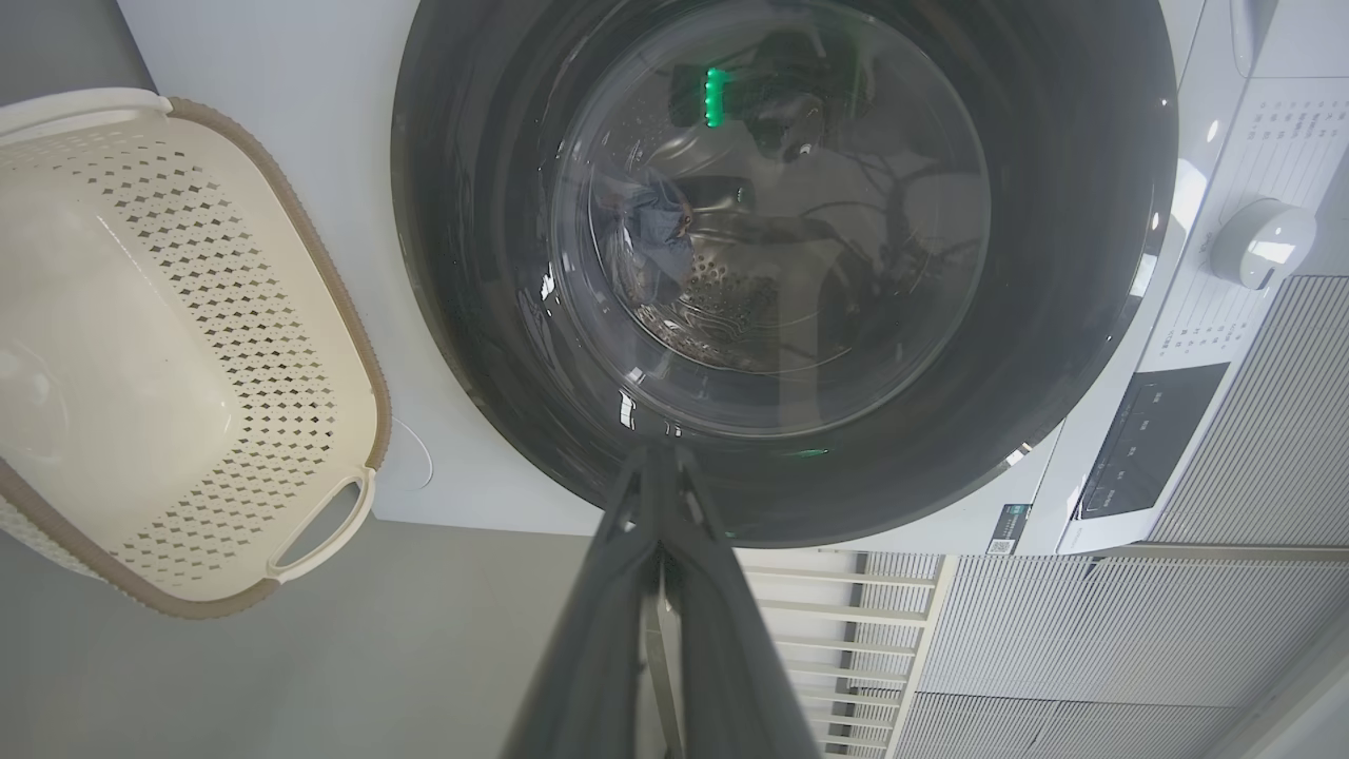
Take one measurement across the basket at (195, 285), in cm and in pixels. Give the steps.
Real size ≈ 30.3 cm
Endpoints: (195, 104), (195, 617)
Size in the image = 617 - 104 = 513 px
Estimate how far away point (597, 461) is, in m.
0.402
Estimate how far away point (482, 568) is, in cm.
77.6
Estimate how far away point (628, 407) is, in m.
0.407
